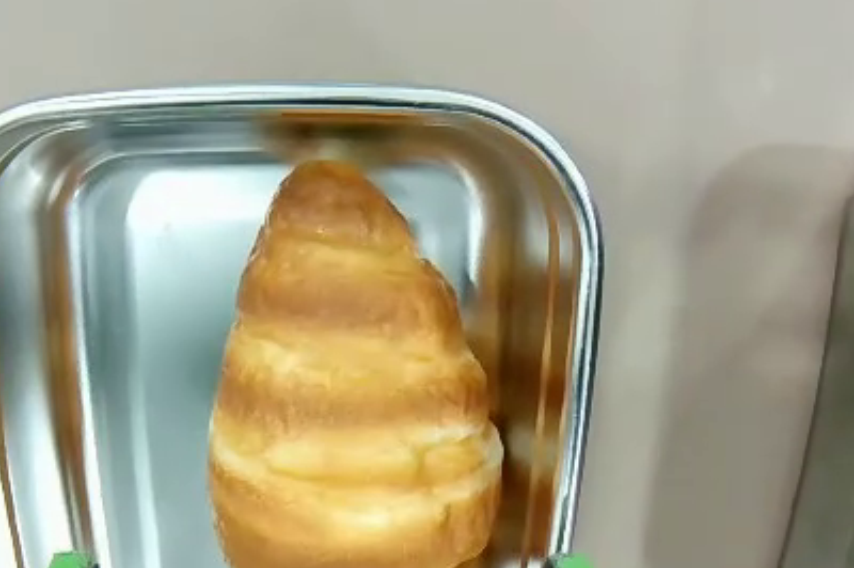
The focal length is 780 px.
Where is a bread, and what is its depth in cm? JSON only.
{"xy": [355, 445], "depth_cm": 15.5}
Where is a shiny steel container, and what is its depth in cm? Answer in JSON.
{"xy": [95, 221], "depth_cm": 18.8}
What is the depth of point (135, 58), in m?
0.180
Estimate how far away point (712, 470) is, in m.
0.203
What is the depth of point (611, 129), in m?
0.178
